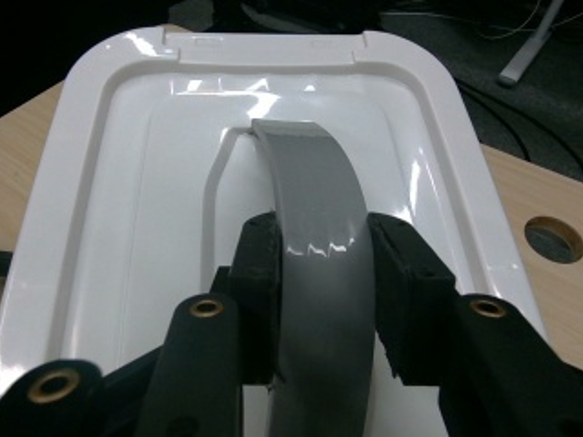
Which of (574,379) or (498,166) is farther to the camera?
(498,166)

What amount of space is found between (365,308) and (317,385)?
18 mm

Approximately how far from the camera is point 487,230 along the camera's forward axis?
0.138 metres

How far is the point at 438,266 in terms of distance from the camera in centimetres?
7.4

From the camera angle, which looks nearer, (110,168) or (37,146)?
(110,168)

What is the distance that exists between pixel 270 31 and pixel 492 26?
3.214 feet

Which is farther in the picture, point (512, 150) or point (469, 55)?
point (469, 55)

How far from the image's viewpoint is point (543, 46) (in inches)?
66.94

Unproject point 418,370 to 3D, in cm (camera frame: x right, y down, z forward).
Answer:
(2.4, 2.9, 7.6)

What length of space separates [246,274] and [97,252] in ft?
0.286

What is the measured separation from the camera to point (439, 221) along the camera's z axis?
0.503 feet

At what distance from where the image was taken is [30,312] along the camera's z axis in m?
0.105

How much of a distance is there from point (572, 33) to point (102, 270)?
7.467 ft

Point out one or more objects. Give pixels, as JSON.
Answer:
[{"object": "white lid", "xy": [175, 181]}]

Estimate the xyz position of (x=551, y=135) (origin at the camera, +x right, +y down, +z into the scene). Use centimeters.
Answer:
(89.8, -28.7, 136.6)

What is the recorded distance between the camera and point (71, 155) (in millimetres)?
151

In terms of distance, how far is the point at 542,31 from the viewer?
161.5 centimetres

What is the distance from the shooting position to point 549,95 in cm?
149.9
